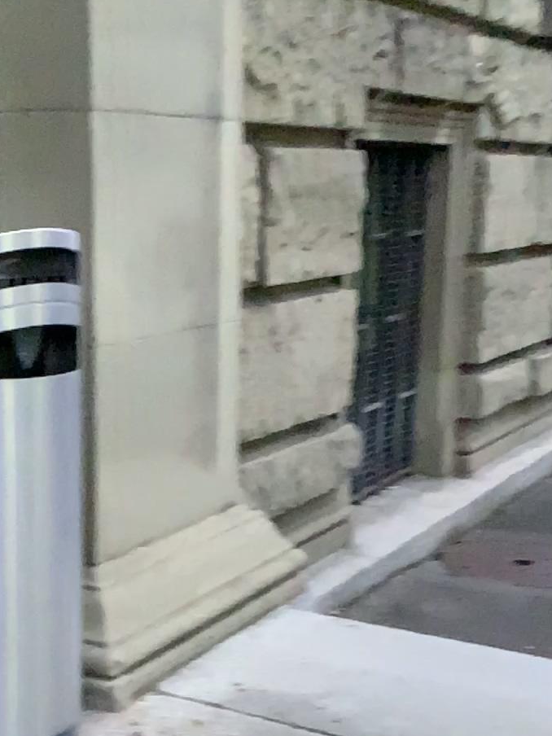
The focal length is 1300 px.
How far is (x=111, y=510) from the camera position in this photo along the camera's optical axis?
2.90 meters

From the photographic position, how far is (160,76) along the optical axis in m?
2.98

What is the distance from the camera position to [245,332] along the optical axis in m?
4.12

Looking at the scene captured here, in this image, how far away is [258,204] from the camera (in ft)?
13.5

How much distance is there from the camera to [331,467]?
4851 millimetres

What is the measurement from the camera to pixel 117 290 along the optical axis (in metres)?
2.88

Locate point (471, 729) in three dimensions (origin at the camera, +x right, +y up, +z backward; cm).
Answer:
(42, -77, -274)

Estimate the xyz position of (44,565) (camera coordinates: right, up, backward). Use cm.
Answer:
(-46, -39, -252)

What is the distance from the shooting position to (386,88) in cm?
487

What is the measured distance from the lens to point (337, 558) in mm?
4976

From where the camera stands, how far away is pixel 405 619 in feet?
15.0
